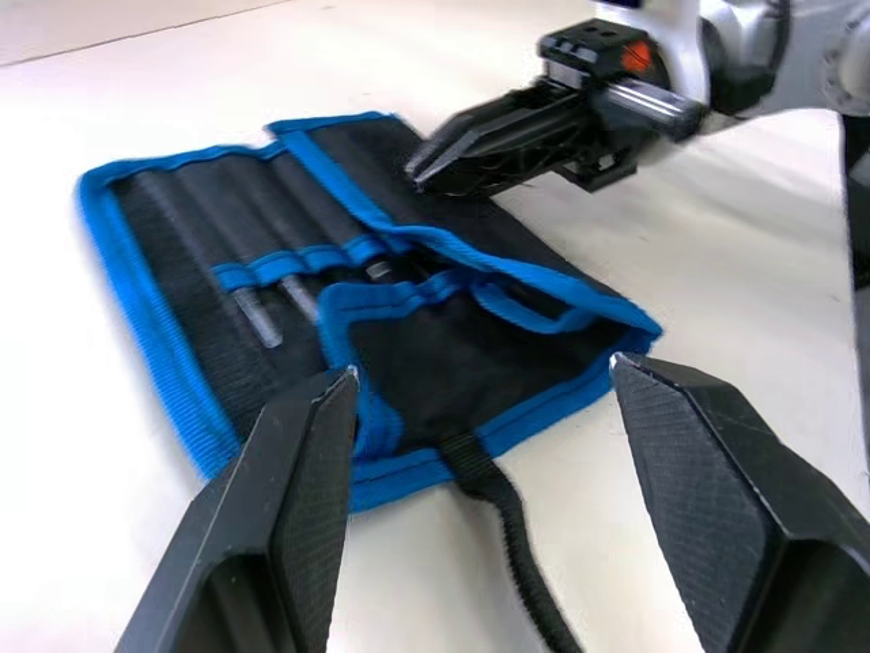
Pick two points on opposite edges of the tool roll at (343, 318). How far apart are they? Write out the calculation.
True span ≈ 18.0 cm
Endpoints: (79, 187), (553, 422)
Span in pixels = √((553 - 79)² + (422 - 187)²) = 529 px
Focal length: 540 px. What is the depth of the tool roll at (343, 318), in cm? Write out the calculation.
Depth = focal length · true span / span in pixels = 540 · 18.0 / 529 = 18.4 cm
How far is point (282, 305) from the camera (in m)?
0.169
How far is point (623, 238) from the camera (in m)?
0.252
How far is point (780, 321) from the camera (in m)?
0.235
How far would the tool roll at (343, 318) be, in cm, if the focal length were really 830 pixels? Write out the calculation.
Depth = focal length · true span / span in pixels = 830 · 18.0 / 529 = 28.2 cm
